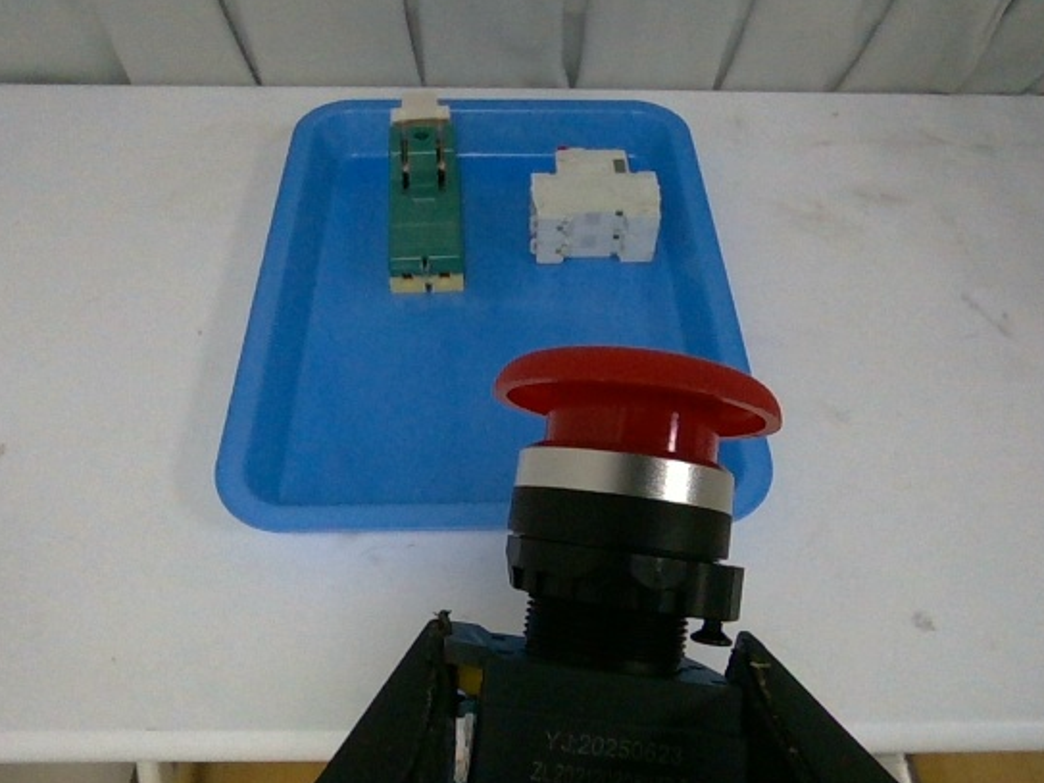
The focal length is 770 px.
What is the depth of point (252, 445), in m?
0.368
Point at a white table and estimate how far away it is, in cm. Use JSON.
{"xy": [72, 474], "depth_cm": 39.1}
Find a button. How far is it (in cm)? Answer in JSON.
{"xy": [631, 514], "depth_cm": 8.6}
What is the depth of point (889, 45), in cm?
54.7
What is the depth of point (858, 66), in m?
0.564
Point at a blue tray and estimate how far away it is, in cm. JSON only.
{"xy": [329, 404], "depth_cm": 41.6}
